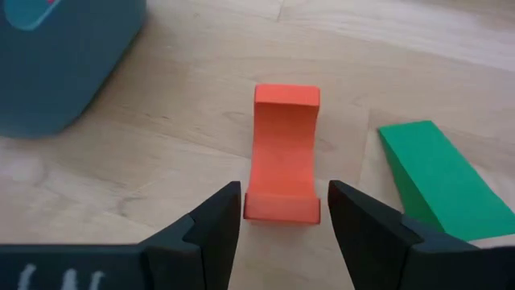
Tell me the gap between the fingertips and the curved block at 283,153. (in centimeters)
2.1
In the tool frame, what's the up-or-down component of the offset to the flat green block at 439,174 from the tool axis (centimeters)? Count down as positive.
-0.4
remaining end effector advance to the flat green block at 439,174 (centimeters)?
0.7
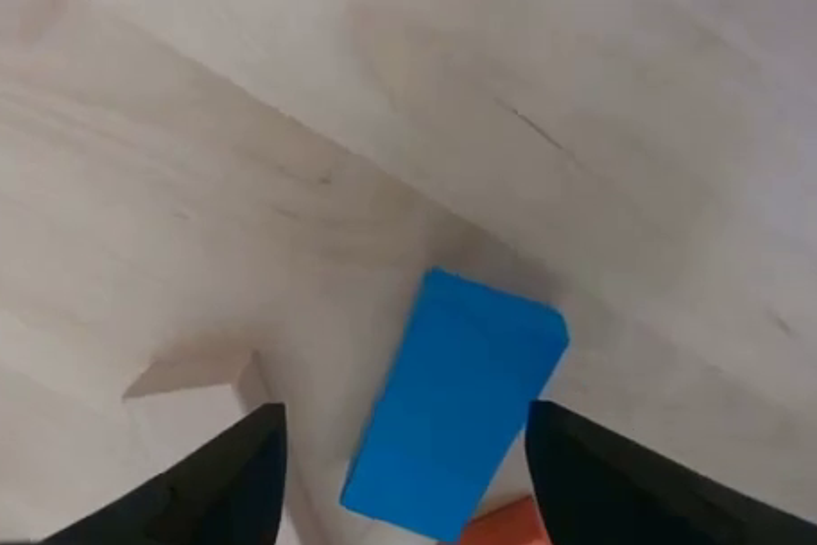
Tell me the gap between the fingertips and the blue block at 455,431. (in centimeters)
1.6
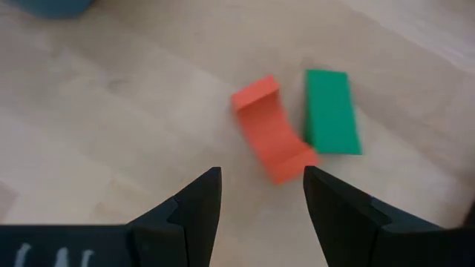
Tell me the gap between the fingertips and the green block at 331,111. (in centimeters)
7.5
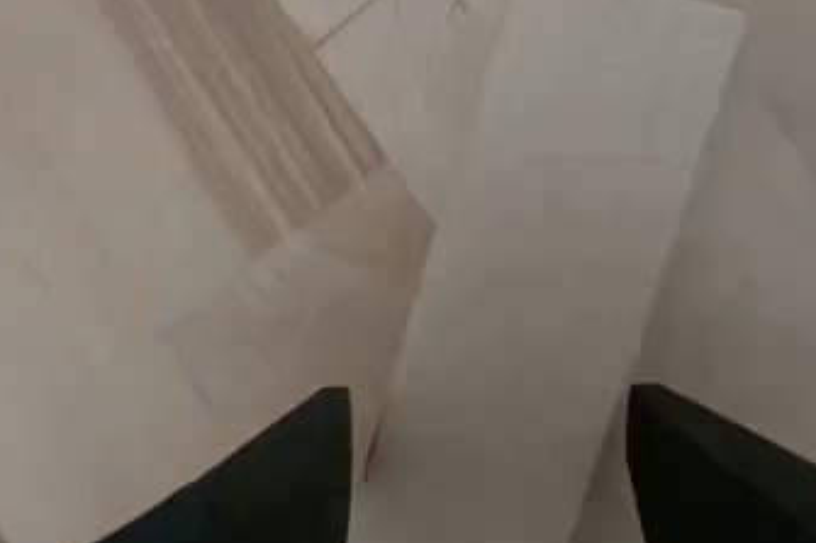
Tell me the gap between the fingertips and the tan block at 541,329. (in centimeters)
1.5
